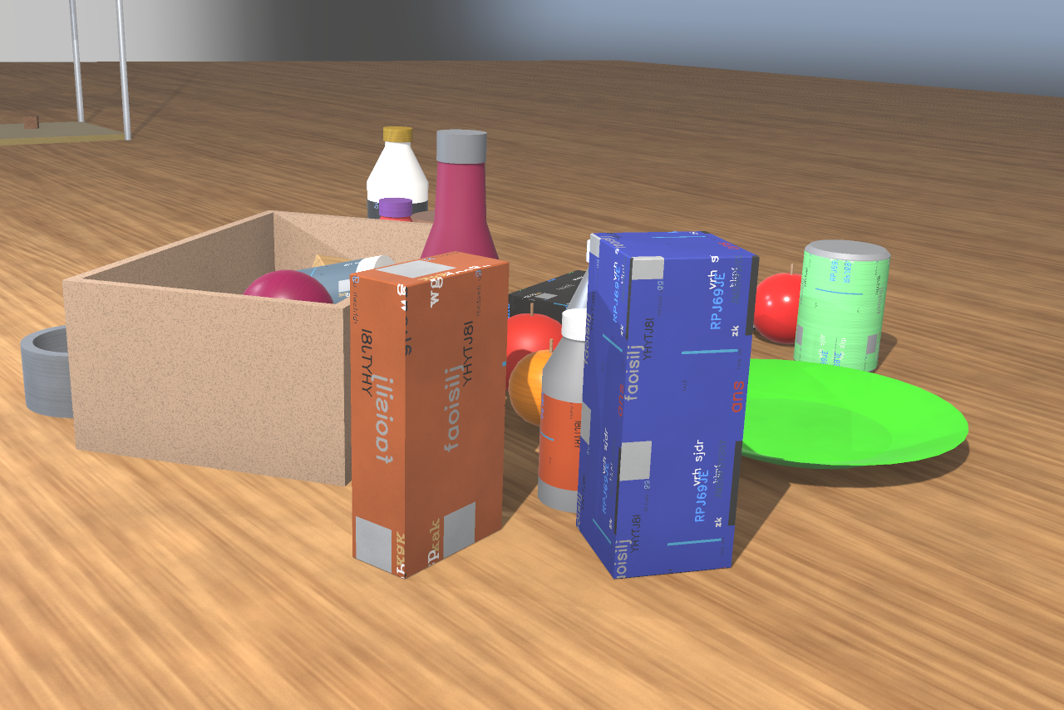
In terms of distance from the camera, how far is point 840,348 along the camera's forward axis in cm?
102.5

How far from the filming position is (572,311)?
73.4 centimetres

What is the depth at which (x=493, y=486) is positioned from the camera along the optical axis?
69.5 cm

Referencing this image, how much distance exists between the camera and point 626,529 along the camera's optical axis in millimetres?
646

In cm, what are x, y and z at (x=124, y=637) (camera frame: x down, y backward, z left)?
(13.9, -57.8, 20.1)

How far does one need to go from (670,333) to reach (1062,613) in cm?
26.3

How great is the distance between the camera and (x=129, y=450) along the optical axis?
2.625ft

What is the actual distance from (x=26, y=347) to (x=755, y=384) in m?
0.572

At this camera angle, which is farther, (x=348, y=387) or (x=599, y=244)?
(x=348, y=387)

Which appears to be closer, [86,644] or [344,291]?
[86,644]

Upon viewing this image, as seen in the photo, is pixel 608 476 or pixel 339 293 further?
pixel 339 293

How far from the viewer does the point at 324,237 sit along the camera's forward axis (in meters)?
1.040

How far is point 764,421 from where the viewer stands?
2.961 feet

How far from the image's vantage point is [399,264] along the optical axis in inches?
25.38

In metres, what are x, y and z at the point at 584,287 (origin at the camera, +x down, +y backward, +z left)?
(-0.045, -0.775, -0.035)

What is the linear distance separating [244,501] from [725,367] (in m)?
0.315

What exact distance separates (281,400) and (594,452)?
0.217m
